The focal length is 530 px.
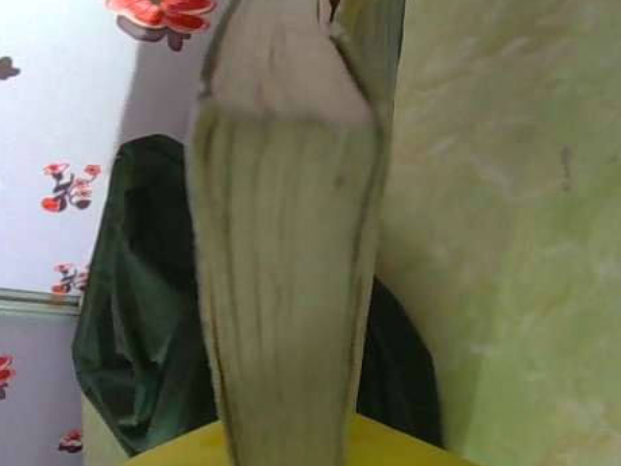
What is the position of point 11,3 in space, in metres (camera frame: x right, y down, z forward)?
(-0.273, -0.210, 0.460)

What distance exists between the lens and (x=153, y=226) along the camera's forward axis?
435 mm

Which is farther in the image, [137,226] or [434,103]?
[137,226]

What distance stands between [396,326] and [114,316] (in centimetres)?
27.8

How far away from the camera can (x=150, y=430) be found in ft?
1.387

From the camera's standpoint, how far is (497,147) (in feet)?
1.030

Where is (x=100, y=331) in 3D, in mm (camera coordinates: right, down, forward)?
(-208, 98, 508)

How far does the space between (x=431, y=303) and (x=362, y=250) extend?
0.287 m

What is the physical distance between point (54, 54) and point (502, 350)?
49.0 cm

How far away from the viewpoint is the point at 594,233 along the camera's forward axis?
0.871 feet

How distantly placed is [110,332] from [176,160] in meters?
0.187

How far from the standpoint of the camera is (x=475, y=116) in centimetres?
32.9

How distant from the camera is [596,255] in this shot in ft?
0.864

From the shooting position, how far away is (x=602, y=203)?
10.44 inches

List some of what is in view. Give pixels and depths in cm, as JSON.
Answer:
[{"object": "bag", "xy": [135, 324], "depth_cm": 43.8}]

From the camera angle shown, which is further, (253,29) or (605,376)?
(605,376)

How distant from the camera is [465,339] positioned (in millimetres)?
310

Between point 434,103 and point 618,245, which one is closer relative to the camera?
point 618,245
